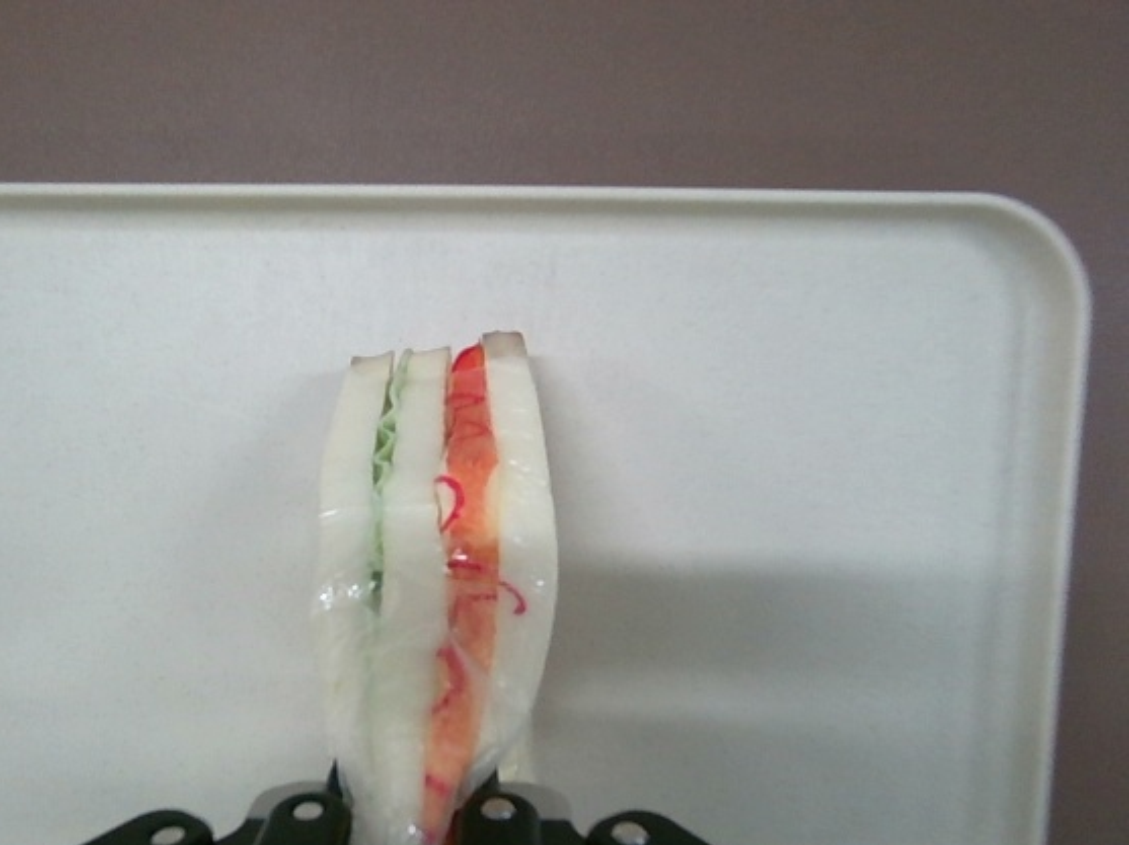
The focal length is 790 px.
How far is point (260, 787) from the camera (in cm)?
24.5
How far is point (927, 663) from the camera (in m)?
0.236
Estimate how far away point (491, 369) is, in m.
0.177
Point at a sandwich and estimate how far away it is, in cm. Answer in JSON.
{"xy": [436, 606], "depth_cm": 13.8}
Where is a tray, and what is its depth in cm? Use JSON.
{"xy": [73, 509], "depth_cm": 23.9}
